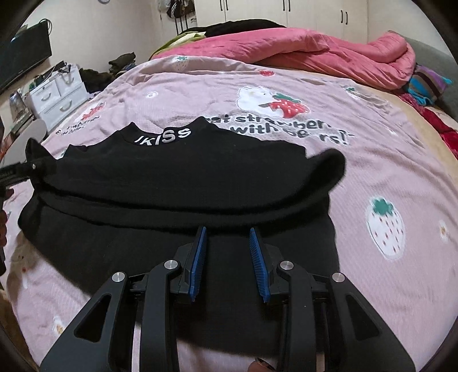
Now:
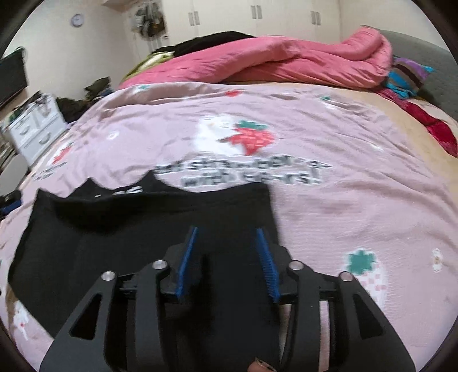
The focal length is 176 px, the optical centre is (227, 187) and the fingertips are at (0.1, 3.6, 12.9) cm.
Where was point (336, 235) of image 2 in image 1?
[362, 182]
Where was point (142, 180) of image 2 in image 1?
[191, 124]
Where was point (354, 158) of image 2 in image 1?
[373, 135]
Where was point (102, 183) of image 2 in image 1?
[144, 129]
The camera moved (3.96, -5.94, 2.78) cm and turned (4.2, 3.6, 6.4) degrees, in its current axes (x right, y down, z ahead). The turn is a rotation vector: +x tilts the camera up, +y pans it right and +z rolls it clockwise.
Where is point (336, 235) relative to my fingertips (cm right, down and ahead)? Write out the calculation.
In image 1: (362, 182)
Lens distortion: too large to triangulate
Estimated depth ≈ 14.8 cm
Right of the camera ≈ 11.0 cm
Down from the camera ≈ 4.8 cm
From the fingertips = (right, down, depth) − fingertips = (11.0, 4.8, 14.8) − (0.1, 3.6, 12.9) = (10.9, 1.2, 1.9) cm
Between the fingers? no
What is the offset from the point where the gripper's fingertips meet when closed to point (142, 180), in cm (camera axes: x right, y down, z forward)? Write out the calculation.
In image 1: (191, 124)
Lens distortion: too large to triangulate
Estimated depth ≈ 22.4 cm
Right of the camera ≈ -11.9 cm
Down from the camera ≈ -1.1 cm
From the fingertips = (right, down, depth) − fingertips = (-11.9, -1.1, 22.4) − (0.1, 3.6, 12.9) = (-12.0, -4.7, 9.5) cm
Between the fingers? no
